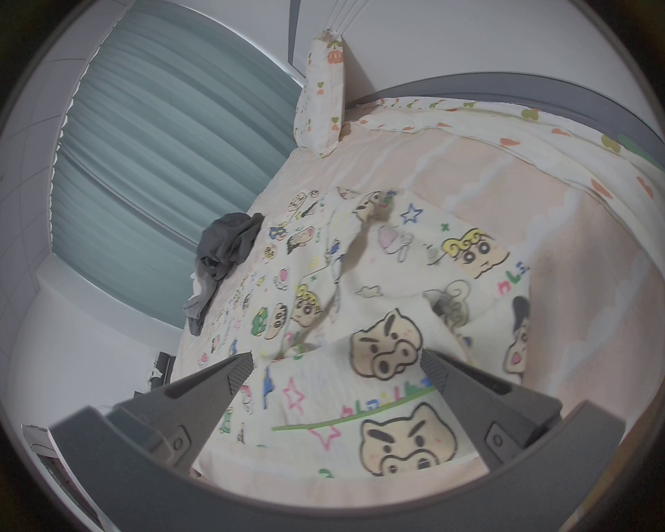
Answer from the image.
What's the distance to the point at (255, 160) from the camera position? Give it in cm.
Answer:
About 126.3 cm
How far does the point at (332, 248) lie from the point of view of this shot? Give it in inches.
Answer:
About 8.0 in
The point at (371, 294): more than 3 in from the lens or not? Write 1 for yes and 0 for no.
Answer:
1
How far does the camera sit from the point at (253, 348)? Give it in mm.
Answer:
About 249 mm
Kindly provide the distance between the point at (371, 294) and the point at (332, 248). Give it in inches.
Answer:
About 3.0 in
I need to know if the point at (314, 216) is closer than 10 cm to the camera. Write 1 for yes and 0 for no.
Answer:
0
